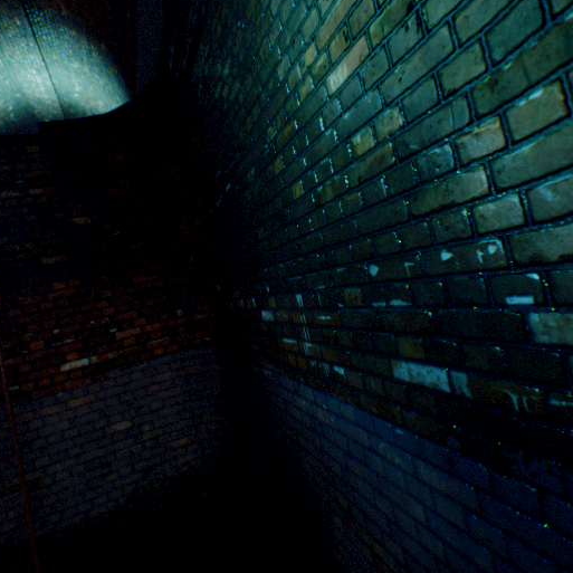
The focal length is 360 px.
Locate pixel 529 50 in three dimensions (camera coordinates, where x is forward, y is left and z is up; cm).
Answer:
(73, -50, 49)

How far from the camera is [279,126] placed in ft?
5.90

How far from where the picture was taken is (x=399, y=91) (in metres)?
1.06

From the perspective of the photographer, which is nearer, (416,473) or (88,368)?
(416,473)

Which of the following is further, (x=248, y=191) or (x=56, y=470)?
(x=56, y=470)

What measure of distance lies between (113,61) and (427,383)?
976 cm

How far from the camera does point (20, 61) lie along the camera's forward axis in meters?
8.46

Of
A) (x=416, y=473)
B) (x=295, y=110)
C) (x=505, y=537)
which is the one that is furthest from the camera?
(x=295, y=110)

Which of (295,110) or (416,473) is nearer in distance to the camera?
(416,473)

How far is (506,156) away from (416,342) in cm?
65

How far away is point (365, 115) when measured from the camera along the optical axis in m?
1.22

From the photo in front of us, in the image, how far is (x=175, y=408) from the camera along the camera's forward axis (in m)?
4.05

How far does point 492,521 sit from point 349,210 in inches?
43.3

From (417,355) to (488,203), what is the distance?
0.58 meters

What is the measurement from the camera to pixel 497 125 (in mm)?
837

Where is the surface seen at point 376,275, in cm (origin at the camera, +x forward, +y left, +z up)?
(137, -34, 5)

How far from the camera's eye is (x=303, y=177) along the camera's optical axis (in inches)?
66.8

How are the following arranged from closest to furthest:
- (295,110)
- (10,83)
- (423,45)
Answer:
(423,45)
(295,110)
(10,83)

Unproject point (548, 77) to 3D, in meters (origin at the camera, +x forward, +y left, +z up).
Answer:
(0.71, -0.52, 0.42)

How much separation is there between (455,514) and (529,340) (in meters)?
0.74

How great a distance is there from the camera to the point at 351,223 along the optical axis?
1438 millimetres

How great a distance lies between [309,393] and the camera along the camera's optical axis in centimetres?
219

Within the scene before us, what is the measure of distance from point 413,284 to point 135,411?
3654 millimetres
